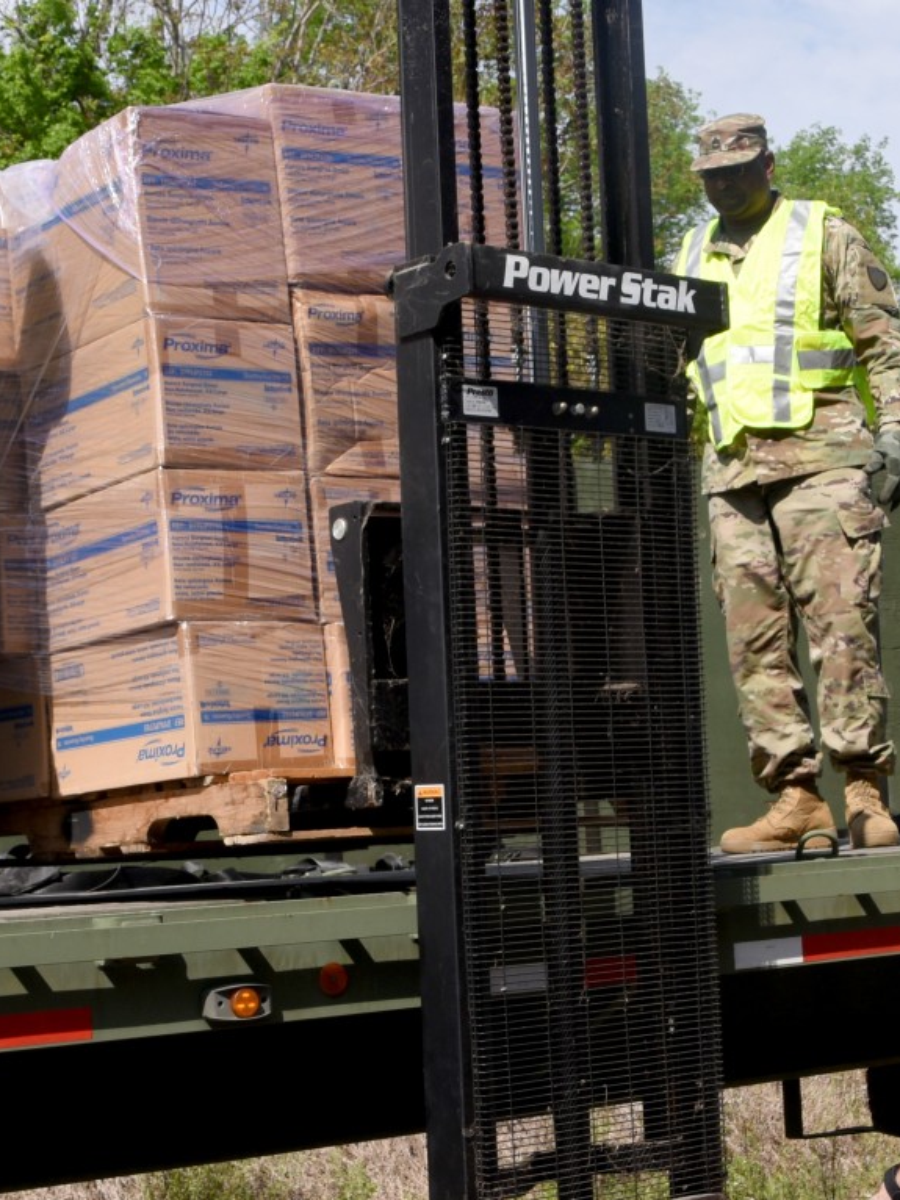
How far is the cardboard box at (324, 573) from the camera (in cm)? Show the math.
Edge pixels: (336, 476), (336, 622)
True span ≈ 30.2 cm
Span in the image = 622 - 476 = 146 px
Focal length ≈ 2120 px
Depth = focal length · true span / span in the image = 2120 · 30.2 / 146 = 438.5 cm
